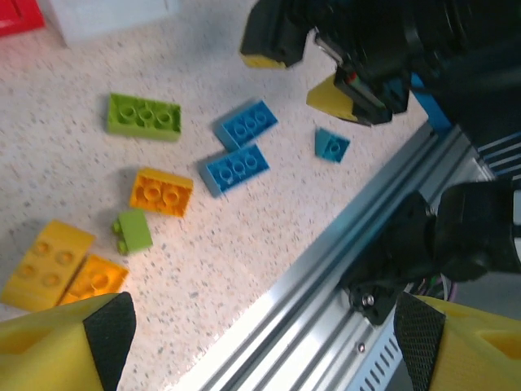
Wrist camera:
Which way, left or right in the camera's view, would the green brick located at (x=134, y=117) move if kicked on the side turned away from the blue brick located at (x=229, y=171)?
Right

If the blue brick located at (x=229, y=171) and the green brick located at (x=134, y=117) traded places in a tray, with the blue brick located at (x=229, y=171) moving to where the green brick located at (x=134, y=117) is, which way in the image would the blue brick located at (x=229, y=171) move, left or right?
Left

